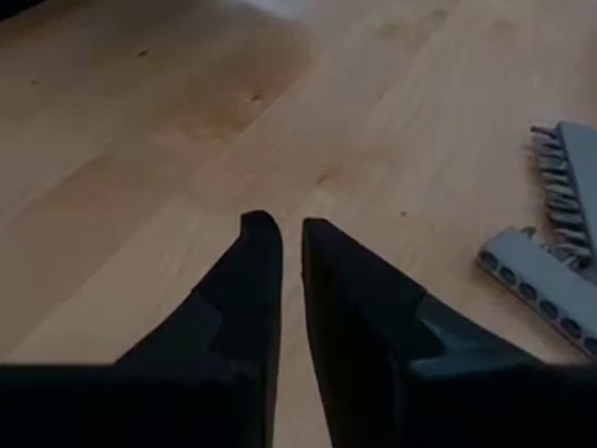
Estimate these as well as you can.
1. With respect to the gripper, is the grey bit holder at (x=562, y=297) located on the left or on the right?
Right, as far as I can tell.
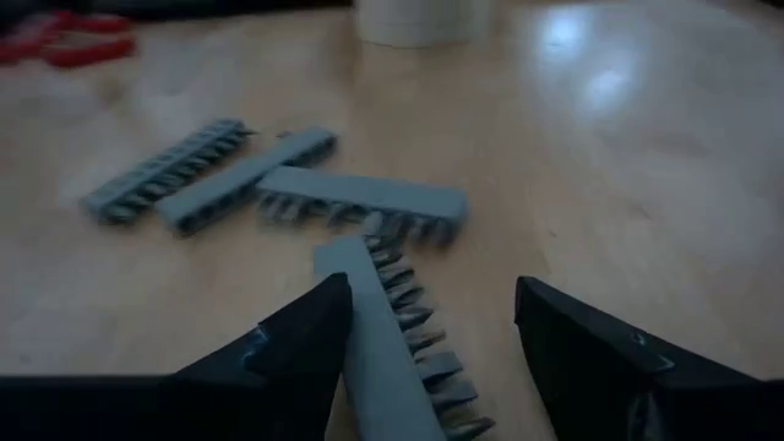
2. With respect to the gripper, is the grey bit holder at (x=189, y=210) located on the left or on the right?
Left, as far as I can tell.
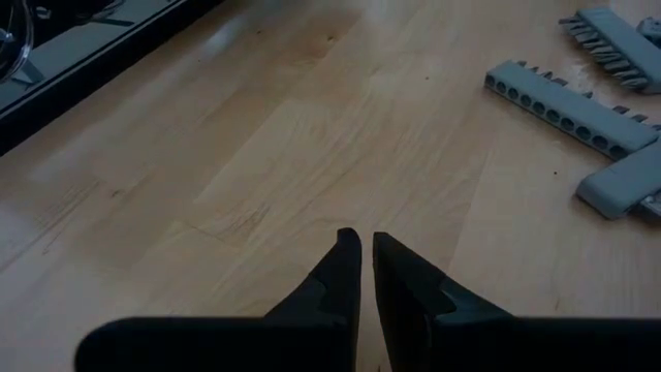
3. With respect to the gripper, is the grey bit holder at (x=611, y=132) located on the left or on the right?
Right, as far as I can tell.
